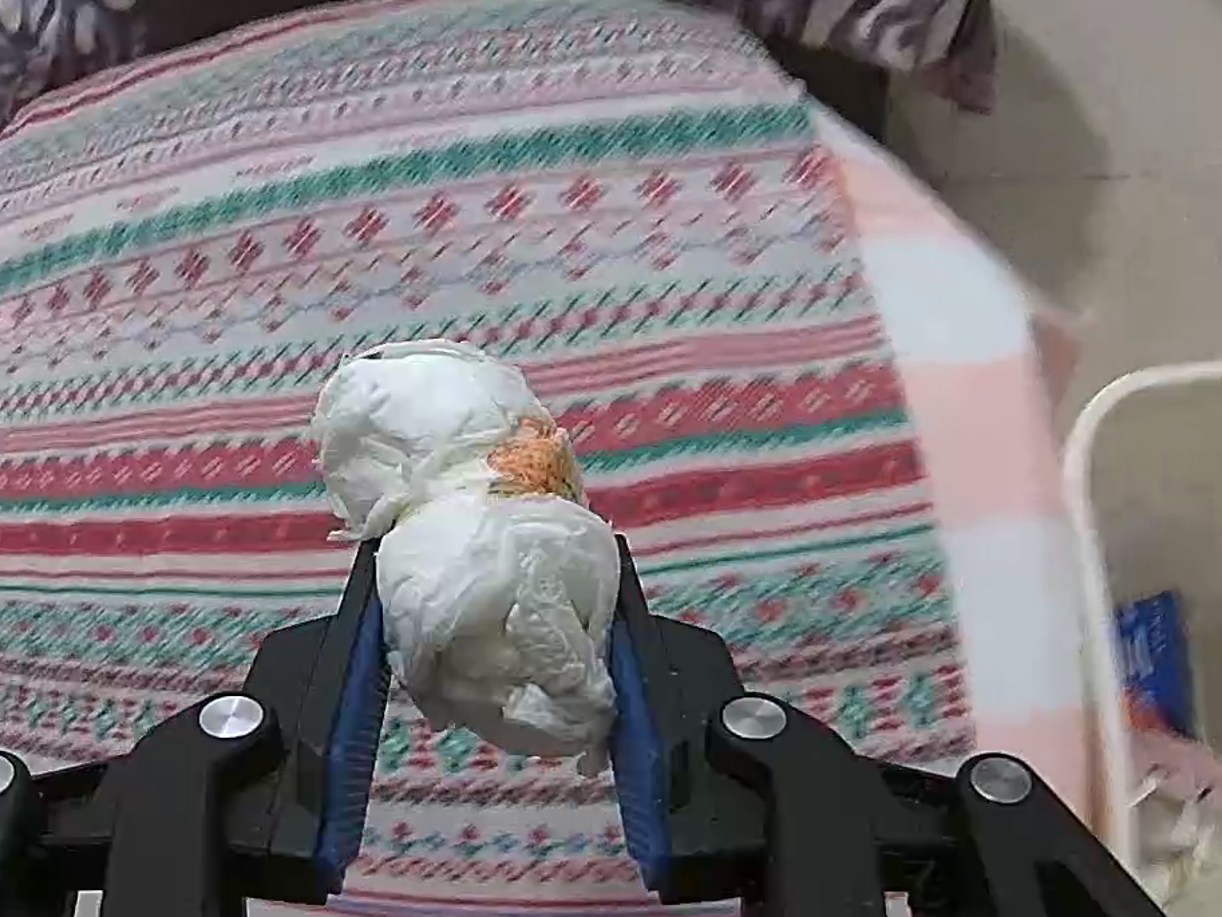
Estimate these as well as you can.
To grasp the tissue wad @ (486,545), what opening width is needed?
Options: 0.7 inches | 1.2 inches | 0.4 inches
1.2 inches

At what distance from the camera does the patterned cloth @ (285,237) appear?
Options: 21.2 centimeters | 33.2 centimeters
33.2 centimeters

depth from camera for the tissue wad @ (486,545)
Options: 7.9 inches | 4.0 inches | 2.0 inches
4.0 inches

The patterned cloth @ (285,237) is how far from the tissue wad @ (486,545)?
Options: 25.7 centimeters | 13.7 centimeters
25.7 centimeters

